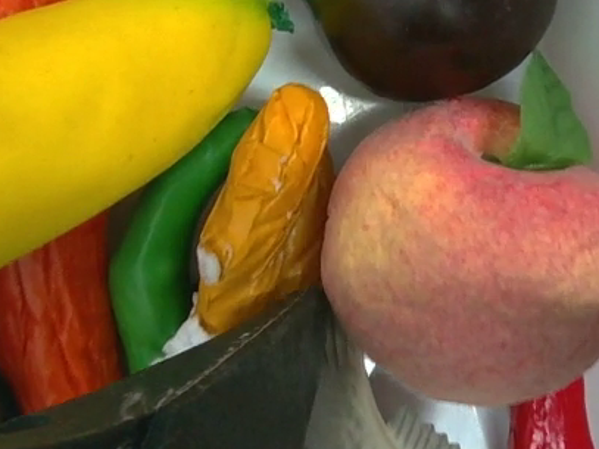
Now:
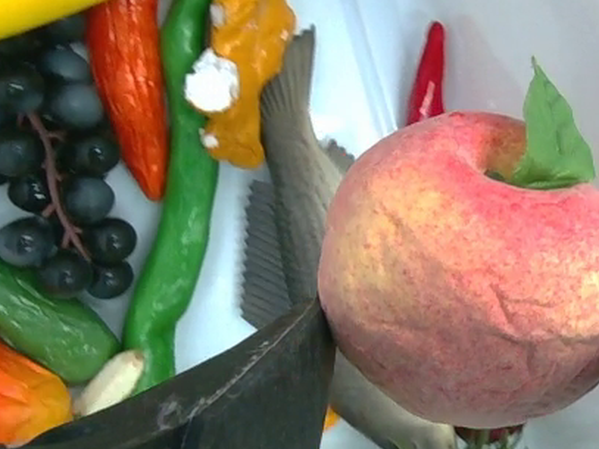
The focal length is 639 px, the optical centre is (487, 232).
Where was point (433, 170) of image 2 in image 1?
moved
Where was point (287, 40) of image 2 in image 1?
hidden
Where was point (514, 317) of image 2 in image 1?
moved
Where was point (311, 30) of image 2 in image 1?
hidden
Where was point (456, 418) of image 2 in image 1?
moved
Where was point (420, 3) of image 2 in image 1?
hidden
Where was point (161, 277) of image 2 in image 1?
out of view
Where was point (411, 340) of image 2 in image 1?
moved
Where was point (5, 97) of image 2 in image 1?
out of view
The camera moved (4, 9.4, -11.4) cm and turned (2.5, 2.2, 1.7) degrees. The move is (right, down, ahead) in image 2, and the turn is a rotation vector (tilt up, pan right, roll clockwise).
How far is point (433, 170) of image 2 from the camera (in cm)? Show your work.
In image 1: it moved, so can't triangulate
Estimated depth ≈ 12.1 cm
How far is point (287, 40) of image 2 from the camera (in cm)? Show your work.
In image 1: hidden, so can't triangulate
Estimated depth ≈ 27.1 cm
